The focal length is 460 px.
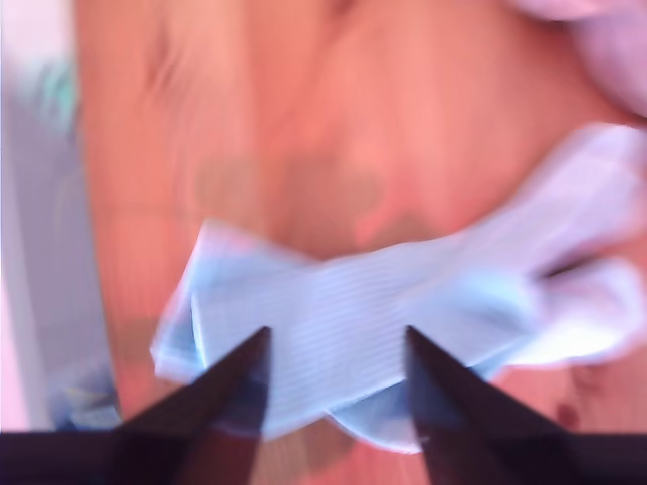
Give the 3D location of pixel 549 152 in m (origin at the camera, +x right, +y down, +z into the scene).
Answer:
(0.115, -0.049, 0.241)

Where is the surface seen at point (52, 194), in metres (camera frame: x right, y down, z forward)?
(-0.141, -0.026, 0.233)

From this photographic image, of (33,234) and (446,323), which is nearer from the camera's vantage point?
(446,323)

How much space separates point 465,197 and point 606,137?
67mm

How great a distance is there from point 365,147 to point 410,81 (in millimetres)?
42

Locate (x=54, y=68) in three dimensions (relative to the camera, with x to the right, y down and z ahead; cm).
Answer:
(-14.2, -9.1, 23.6)

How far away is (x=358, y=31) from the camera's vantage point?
0.24 meters

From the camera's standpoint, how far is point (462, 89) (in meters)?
0.24

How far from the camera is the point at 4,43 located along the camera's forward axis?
0.772ft

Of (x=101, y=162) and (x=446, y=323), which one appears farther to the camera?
(x=101, y=162)

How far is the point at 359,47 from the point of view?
0.24m

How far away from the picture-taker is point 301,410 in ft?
0.68

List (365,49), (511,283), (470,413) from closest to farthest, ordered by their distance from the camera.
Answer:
1. (470,413)
2. (511,283)
3. (365,49)

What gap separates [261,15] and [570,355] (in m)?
0.23

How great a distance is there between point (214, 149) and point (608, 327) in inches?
8.16

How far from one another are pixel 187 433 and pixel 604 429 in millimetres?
235

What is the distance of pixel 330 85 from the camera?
0.786 feet

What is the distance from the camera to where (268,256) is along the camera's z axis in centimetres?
22.9

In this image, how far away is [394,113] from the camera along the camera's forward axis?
240mm

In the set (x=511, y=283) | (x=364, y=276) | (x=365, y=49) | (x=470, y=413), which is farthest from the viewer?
(x=365, y=49)

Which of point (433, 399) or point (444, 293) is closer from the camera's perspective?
point (433, 399)

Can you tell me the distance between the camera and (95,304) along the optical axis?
0.758 feet

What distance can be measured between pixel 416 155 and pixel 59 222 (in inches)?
7.31
